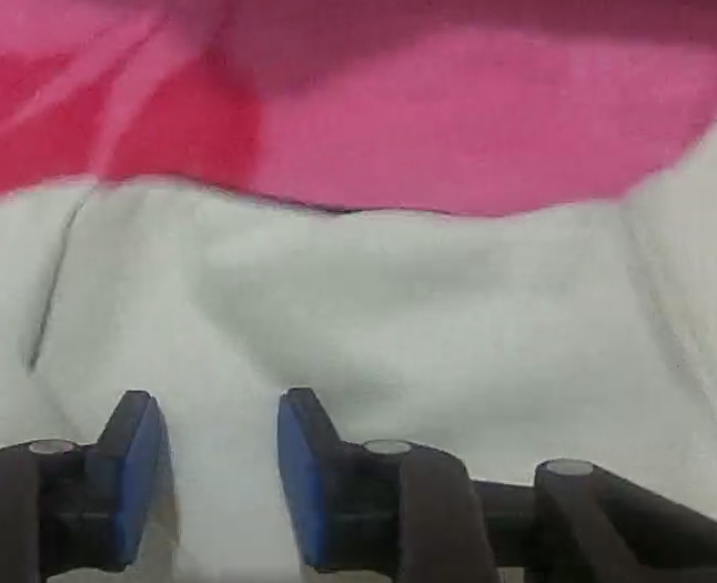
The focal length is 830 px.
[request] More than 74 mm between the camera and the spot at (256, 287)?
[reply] yes
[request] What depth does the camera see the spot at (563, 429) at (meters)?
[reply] It's about 0.145 m away.
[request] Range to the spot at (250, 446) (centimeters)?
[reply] It's 14.5 cm away.
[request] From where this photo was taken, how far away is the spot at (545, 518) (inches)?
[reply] Around 3.6 in.
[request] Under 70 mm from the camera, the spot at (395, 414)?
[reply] no
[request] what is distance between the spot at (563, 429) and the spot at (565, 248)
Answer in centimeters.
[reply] Close to 3.4 cm.
